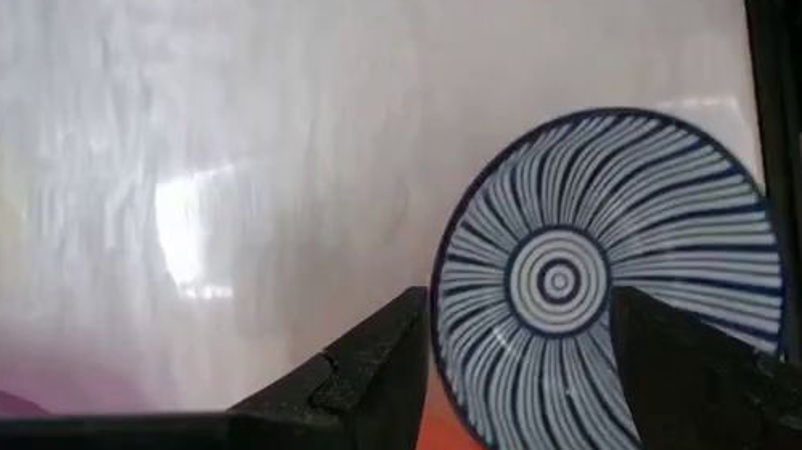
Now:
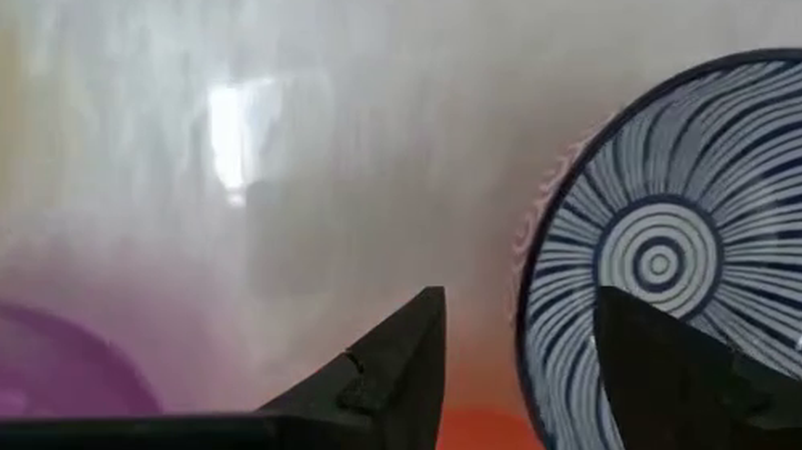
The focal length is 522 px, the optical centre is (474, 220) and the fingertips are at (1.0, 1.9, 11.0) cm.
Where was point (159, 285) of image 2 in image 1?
[95, 358]
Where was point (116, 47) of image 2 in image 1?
[47, 153]
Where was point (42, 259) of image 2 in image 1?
out of view
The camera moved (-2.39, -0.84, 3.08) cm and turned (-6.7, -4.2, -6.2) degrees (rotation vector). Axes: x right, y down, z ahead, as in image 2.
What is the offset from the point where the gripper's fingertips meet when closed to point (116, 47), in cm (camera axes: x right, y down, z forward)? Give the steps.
Same point in image 1: (47, 153)
Lens distortion: small
Without the rotation = (47, 153) rotated by (6.7, 4.2, 6.2) degrees = (110, 52)
Disparity in x = 110 - 116 = -6 px, too small to triangulate
Estimated depth: about 14.8 cm
Right of the camera: about -10.3 cm
Down from the camera: about -5.0 cm
From the fingertips = (right, down, depth) - fingertips = (-10.3, -5.0, 14.8) - (1.0, 1.9, 11.0) = (-11.3, -6.9, 3.8) cm
Between the fingers? no
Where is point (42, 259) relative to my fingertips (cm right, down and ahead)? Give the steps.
Same point in image 1: out of view, so can't triangulate
Estimated depth: about 15.3 cm
Right of the camera = (x - centre x) * depth / focal length = (42 - 474) * 15.3 / 522 = -12.7 cm
Down from the camera = (y - centre y) * depth / focal length = (259 - 220) * 15.3 / 522 = 1.1 cm
From the fingertips = (right, down, depth) - fingertips = (-12.7, 1.1, 15.3) - (1.0, 1.9, 11.0) = (-13.7, -0.8, 4.3) cm
Between the fingers? no
